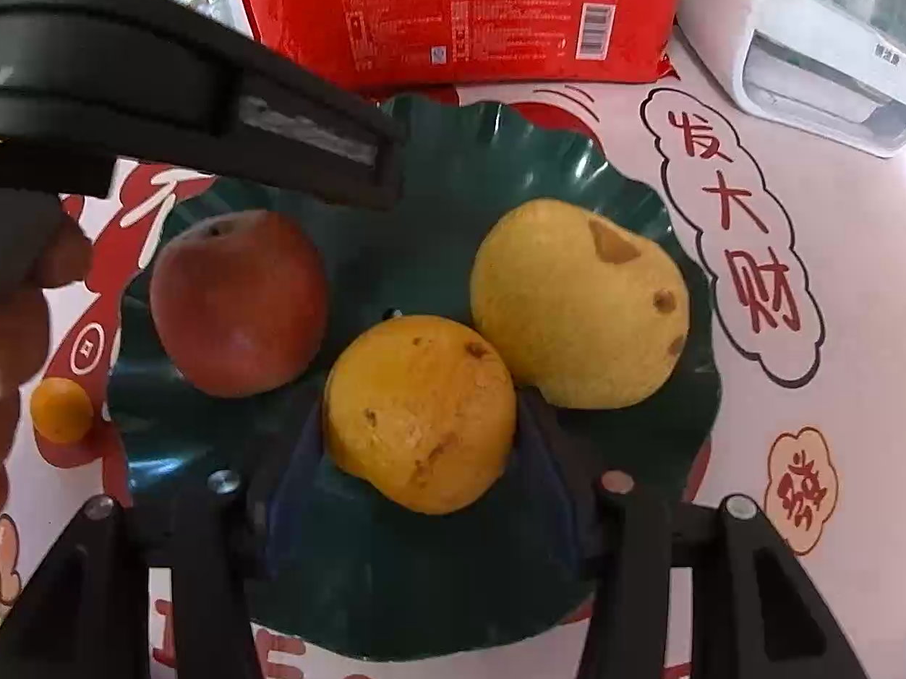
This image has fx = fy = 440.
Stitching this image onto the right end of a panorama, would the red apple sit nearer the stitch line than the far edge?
yes
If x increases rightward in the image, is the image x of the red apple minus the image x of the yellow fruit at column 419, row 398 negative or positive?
negative
